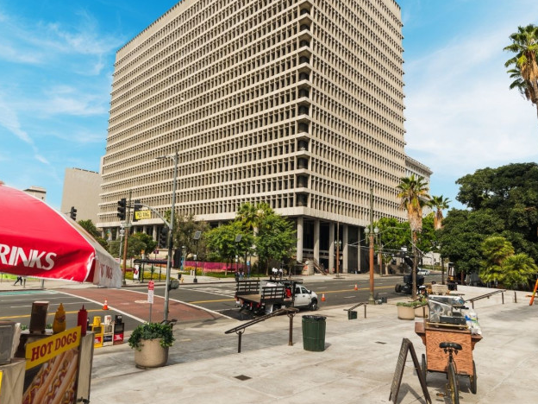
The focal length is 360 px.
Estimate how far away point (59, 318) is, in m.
3.57
